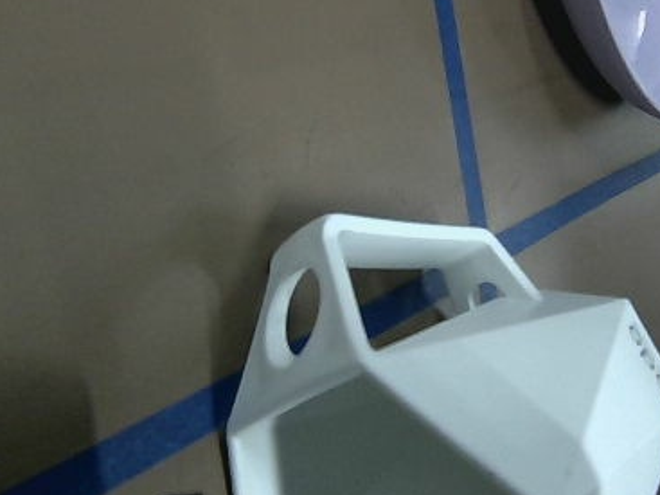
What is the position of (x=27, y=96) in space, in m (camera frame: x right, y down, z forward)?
(-0.052, -0.026, 0.147)

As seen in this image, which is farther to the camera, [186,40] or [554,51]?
[554,51]

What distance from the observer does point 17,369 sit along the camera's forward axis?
0.478 feet

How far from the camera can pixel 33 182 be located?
0.484 ft

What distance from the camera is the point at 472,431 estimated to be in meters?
0.150

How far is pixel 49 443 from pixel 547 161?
204 millimetres

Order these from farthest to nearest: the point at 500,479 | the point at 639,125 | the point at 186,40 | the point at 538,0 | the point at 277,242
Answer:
the point at 639,125 → the point at 538,0 → the point at 277,242 → the point at 186,40 → the point at 500,479

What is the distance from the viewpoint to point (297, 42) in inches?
7.76

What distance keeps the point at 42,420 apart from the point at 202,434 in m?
0.036

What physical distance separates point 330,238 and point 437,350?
0.034m

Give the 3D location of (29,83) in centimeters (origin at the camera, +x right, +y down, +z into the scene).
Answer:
(-5.1, -2.8, 14.7)

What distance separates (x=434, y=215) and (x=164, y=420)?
10.5cm

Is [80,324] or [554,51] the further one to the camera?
[554,51]

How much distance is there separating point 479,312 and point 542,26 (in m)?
0.135

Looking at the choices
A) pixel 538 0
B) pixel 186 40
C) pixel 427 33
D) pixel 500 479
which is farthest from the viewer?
pixel 538 0

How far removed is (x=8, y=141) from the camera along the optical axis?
0.473 feet

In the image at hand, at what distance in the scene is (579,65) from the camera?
318mm

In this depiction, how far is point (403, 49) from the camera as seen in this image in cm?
23.0

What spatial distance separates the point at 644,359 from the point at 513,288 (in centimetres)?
3.8

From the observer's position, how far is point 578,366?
0.181m

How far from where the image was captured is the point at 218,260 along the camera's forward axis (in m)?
0.179

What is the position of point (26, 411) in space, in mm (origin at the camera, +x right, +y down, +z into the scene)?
(-51, 27, 147)

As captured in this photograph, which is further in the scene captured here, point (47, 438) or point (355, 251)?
point (355, 251)
